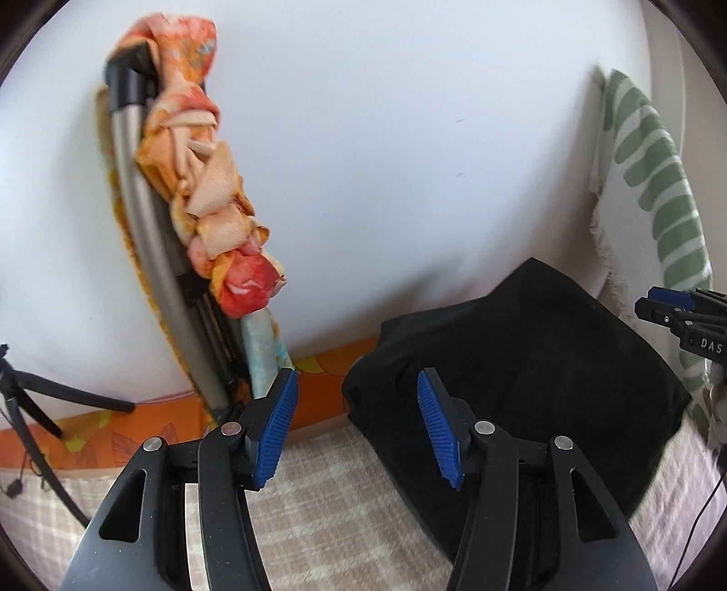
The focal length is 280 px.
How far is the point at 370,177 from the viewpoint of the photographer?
0.660 ft

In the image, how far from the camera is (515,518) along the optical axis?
4.0 cm

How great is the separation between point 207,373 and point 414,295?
0.749 ft

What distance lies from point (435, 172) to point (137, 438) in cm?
39.8

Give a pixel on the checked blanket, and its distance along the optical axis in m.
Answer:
(327, 500), 0.182 m

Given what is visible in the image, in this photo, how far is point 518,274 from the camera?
0.811 ft

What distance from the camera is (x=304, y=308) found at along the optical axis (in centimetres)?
25.7

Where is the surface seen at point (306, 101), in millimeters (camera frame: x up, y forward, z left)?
(129, 146, 34)

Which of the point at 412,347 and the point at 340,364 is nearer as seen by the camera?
the point at 412,347

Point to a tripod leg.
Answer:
(62, 390)

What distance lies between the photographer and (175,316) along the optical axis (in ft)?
0.427

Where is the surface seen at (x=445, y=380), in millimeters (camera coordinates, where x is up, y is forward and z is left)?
(-59, 199, -65)

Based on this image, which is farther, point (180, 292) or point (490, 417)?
point (490, 417)

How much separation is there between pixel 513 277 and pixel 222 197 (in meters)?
0.256

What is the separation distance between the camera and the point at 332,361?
29.4 cm

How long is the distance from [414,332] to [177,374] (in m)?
0.231

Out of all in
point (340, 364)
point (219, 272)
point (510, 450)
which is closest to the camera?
point (510, 450)

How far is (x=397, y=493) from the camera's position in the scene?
0.186 m

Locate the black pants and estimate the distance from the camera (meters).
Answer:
(536, 363), 0.185 meters

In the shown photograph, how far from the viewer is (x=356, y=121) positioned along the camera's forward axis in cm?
16.8
